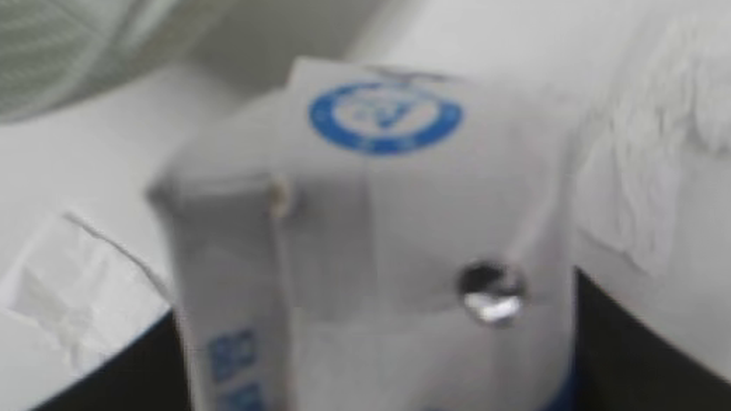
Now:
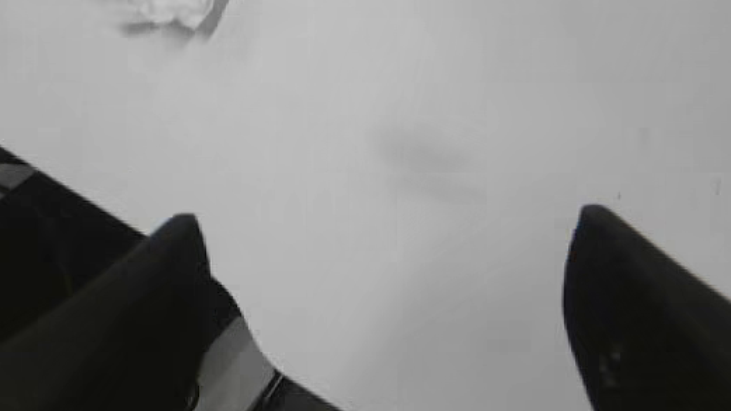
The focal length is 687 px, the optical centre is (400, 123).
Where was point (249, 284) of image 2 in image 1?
out of view
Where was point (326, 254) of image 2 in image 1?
out of view
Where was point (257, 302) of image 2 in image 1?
out of view
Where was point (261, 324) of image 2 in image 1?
out of view
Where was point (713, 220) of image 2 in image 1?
out of view
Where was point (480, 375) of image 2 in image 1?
out of view
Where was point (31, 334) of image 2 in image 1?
on the gripper
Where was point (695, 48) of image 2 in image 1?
out of view
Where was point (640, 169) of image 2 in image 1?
out of view
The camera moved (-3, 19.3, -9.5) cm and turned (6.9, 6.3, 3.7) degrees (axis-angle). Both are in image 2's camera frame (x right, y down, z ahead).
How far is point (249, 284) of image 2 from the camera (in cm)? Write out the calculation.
Same point in image 1: out of view, so can't triangulate
Estimated depth: about 36.6 cm
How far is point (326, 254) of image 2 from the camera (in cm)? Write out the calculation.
Same point in image 1: out of view, so can't triangulate
Estimated depth: about 36.6 cm
